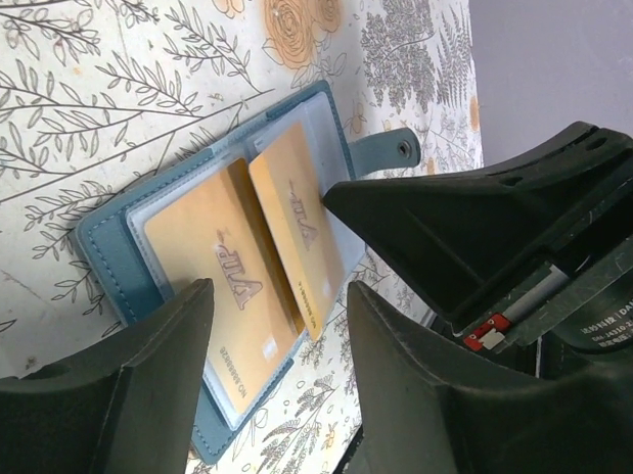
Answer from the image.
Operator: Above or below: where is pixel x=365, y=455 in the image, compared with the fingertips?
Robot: In the image, pixel x=365, y=455 is below the fingertips.
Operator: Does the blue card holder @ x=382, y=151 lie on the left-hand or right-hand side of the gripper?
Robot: Right for the blue card holder @ x=382, y=151.
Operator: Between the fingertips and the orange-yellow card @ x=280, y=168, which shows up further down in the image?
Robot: The fingertips are further down in the image.
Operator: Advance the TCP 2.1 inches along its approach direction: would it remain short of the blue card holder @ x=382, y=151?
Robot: Yes
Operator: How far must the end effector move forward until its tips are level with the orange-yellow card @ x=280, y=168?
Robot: Something like 5.6 centimeters.
